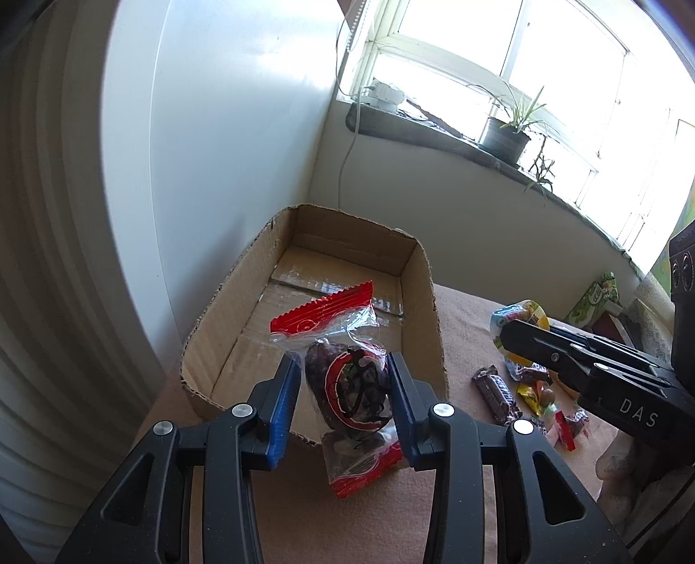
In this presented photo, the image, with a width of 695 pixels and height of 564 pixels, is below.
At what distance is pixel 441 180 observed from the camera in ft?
2.154

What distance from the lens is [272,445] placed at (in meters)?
0.065

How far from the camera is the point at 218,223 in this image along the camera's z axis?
0.232m

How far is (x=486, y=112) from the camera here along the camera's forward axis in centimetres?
108.8

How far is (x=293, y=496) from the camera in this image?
13.5cm

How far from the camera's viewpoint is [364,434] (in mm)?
93

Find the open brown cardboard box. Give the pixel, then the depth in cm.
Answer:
(430, 314), 23.4 cm

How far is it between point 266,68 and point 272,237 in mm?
179

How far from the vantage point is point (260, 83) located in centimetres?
19.8

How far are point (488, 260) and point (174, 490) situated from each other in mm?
894

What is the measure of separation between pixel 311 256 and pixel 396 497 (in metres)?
0.274

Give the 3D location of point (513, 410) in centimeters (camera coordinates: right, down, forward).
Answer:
(16.7, 12.8, 21.3)

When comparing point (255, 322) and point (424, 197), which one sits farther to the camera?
point (424, 197)

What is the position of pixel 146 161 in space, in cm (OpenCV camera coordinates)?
(-10.1, -6.2, 10.0)

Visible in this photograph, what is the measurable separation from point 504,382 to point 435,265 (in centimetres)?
57.6

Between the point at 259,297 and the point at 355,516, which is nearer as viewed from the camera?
the point at 355,516

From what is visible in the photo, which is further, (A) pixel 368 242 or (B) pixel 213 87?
(A) pixel 368 242

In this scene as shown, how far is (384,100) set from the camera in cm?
60.1
